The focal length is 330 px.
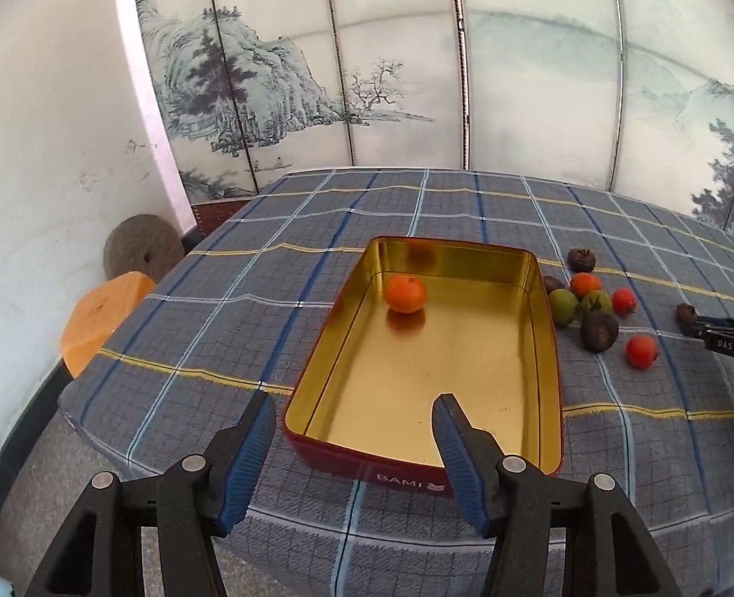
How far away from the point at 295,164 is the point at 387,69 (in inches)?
23.31

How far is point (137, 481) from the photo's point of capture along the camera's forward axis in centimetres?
6.2

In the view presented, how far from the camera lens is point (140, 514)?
0.054m

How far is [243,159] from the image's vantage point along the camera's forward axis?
1.352 meters

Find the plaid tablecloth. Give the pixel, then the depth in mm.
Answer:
(255, 272), 406 mm

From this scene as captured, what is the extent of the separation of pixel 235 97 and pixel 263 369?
4.444ft

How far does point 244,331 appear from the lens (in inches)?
12.87

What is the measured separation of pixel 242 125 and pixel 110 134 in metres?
0.705

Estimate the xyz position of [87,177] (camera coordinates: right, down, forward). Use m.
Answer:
(-1.278, -0.582, 1.026)

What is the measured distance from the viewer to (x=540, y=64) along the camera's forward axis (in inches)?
26.00

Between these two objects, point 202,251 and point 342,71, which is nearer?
point 202,251

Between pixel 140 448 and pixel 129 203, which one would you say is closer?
pixel 140 448

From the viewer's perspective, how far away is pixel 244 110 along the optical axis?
1.186 m

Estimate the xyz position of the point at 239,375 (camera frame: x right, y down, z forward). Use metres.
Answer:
(-0.118, 0.071, 0.284)

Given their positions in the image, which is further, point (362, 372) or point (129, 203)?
point (129, 203)

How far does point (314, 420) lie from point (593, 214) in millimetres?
569

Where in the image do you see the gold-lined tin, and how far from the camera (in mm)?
(546, 336), 237 mm

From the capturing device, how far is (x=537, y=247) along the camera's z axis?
0.404 meters

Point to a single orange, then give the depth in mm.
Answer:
(405,294), 307 mm

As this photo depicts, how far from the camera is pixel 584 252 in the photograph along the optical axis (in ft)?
1.131
